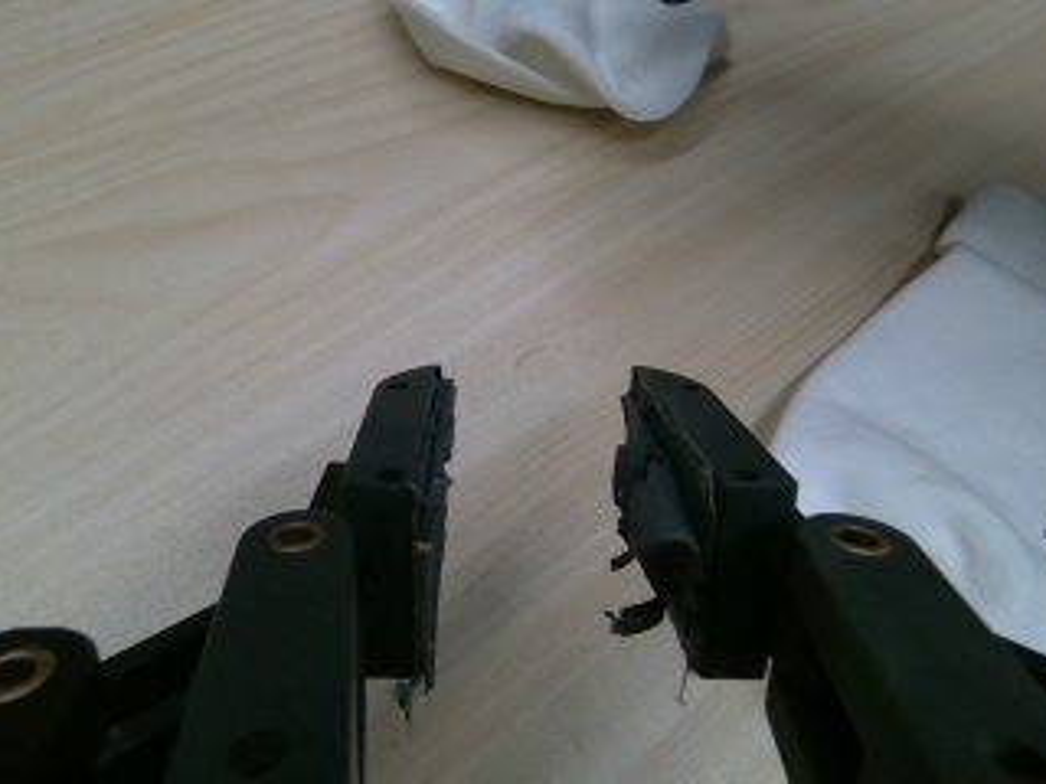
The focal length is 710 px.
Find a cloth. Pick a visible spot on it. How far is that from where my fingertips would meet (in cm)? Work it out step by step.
Where the fingertips would meet: pixel (538, 439), depth ≈ 11.4 cm
Cloth: pixel (619, 57), depth ≈ 19.9 cm
Ahead = object depth − fingertip depth = 19.9 − 11.4 = 8.5 cm
Right of the fingertips ≈ 3.0 cm
Down from the fingertips ≈ -10.2 cm
Straight-line distance = √(ahead² + right² + down²) = √(8.5² + 3.0² + (-10.2)²) = 13.6 cm
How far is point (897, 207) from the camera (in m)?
0.204
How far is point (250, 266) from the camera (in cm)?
15.7
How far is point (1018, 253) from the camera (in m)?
0.190
